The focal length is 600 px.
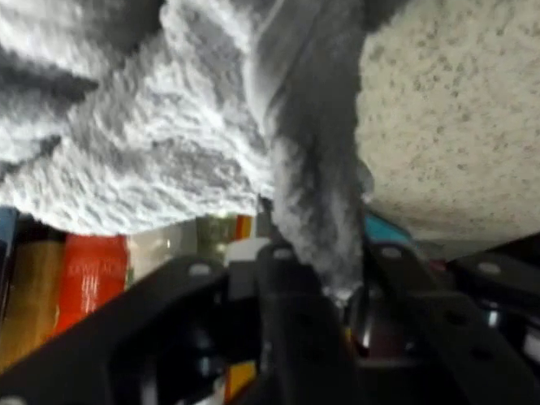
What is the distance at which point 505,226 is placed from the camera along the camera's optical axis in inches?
17.30

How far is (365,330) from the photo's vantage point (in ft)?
0.481

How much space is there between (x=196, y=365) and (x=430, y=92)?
0.193 meters

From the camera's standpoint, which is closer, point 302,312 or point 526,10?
point 302,312

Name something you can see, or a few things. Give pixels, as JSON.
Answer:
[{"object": "towel", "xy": [131, 125]}]

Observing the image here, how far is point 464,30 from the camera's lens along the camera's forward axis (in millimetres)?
232

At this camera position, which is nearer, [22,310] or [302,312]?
[302,312]

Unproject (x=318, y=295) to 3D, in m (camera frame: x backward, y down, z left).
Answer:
(-0.108, 0.016, -0.008)

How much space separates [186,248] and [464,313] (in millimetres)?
282

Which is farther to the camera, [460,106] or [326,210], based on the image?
[460,106]

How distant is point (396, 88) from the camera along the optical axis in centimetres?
27.2

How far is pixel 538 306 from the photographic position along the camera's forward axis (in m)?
0.120

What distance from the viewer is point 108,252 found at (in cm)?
38.1

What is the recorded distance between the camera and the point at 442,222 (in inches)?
17.18

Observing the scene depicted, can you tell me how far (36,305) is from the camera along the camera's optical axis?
0.399 meters

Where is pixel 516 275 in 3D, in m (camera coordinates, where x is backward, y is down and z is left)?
(-0.127, 0.014, -0.049)

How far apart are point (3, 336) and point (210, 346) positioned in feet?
1.072
